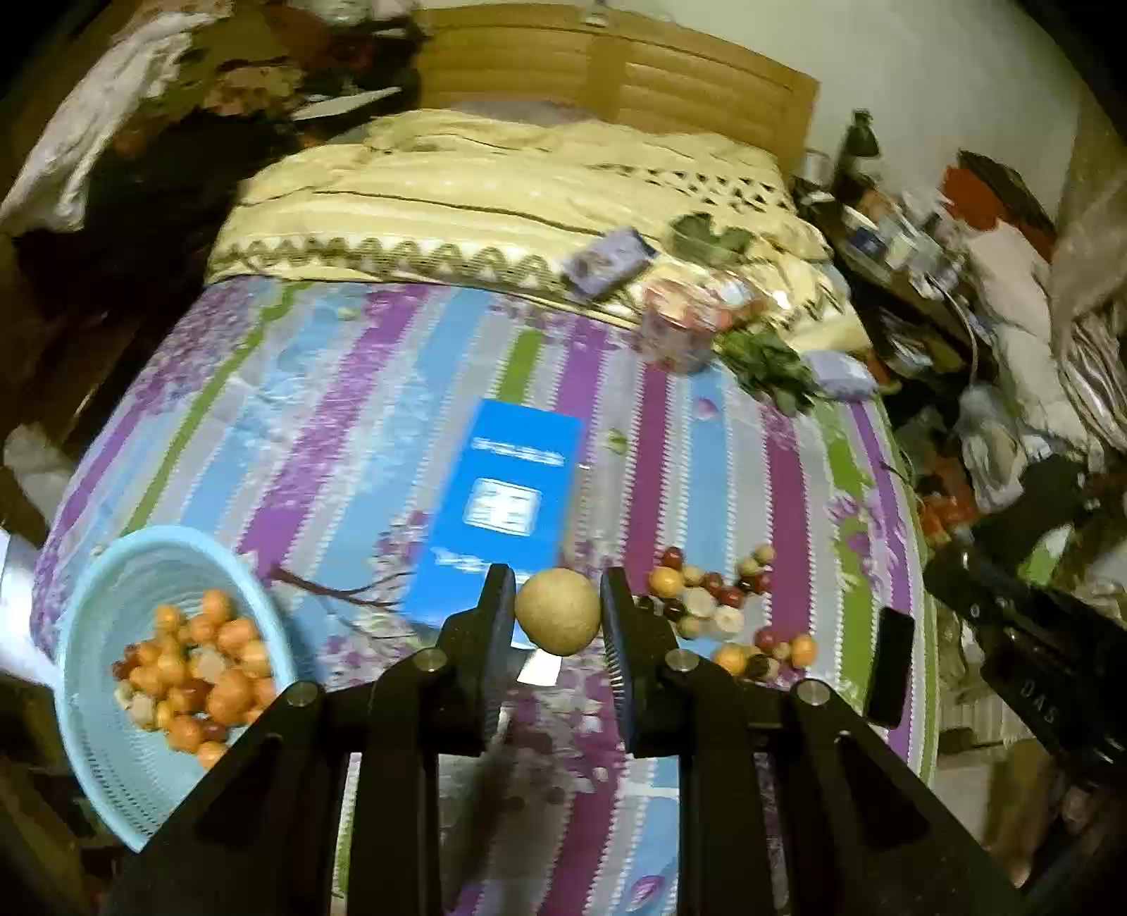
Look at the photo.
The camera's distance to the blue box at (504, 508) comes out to 0.273 m.
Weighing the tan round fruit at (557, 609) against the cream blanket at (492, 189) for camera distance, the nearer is the tan round fruit.
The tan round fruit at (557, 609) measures 0.023 m across.
